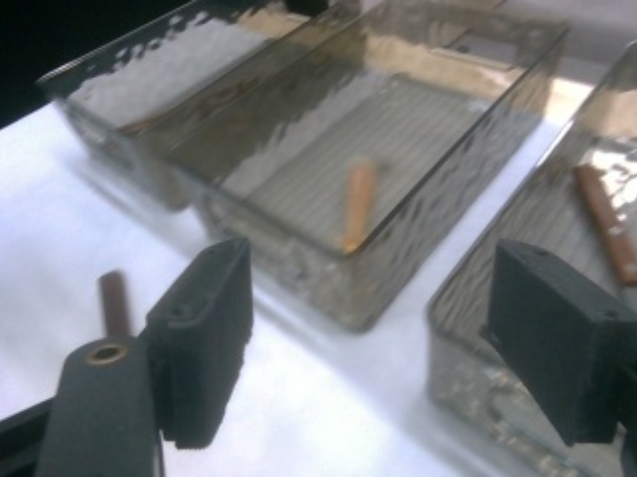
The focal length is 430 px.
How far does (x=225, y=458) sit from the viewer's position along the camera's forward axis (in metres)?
0.222

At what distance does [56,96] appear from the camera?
13.91 inches

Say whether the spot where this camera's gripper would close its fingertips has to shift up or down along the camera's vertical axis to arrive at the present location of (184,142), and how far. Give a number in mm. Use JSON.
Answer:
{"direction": "up", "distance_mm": 68}

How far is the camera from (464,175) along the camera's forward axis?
0.868ft

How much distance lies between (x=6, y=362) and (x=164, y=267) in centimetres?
11.2

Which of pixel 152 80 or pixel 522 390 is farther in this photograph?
pixel 152 80

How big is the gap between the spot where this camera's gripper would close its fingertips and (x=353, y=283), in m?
0.102

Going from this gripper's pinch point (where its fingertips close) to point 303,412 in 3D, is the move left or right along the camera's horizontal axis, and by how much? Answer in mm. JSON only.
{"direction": "left", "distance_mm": 20}

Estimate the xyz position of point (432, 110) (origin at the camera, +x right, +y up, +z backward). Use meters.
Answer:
(0.103, 0.115, -0.385)

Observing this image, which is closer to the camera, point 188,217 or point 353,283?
point 353,283

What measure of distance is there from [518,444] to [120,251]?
0.290 metres

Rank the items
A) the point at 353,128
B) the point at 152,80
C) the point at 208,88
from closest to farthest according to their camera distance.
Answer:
the point at 208,88 → the point at 353,128 → the point at 152,80

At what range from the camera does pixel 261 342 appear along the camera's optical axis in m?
0.262

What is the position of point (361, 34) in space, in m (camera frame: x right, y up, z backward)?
(0.037, 0.175, -0.370)

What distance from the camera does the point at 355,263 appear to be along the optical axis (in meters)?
0.203

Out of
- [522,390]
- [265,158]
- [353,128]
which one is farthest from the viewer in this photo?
[353,128]

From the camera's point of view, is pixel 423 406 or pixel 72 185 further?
pixel 72 185

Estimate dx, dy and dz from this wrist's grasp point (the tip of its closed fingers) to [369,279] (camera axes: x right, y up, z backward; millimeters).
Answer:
(14, -14, -110)

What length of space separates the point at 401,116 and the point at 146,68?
0.255 m

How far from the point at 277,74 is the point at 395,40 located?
15.0 centimetres

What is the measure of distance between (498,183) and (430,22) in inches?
6.41

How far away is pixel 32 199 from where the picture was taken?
388mm

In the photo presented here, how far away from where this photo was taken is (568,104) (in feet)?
1.187

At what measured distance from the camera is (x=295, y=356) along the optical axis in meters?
0.252

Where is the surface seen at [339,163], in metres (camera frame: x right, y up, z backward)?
(0.018, 0.061, -0.355)

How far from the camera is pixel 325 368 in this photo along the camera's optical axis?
0.805 ft

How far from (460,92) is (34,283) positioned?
385mm
